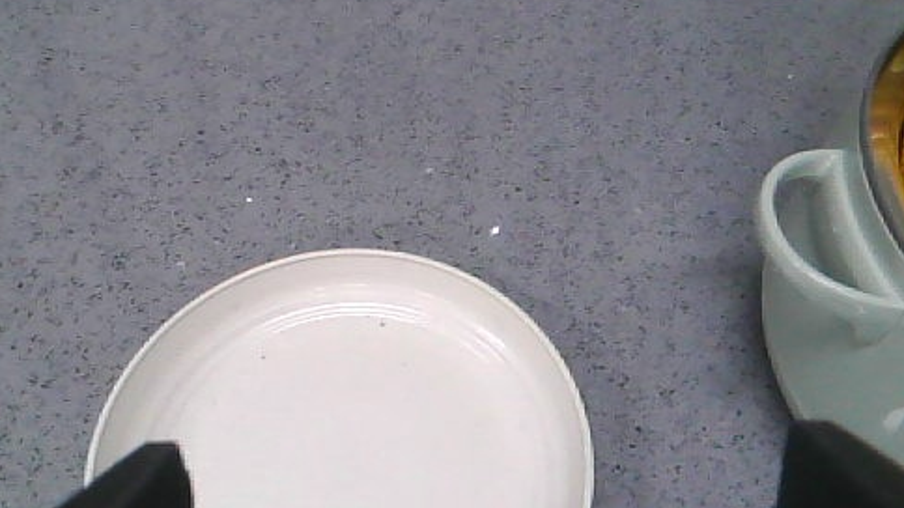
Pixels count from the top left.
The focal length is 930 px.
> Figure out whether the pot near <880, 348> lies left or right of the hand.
Right, that's it.
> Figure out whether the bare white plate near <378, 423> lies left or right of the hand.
Left, that's it.
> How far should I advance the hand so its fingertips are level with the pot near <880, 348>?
It's 18.3 centimetres.
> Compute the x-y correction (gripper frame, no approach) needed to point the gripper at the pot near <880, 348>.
The in-plane displacement from the gripper axis to the pot near <880, 348> amounts to 13.9 centimetres to the right and 7.3 centimetres down.
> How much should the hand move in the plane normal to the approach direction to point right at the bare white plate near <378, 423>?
Move 4.0 centimetres to the left and 13.5 centimetres down.
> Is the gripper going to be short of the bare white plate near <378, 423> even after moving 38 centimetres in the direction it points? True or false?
false
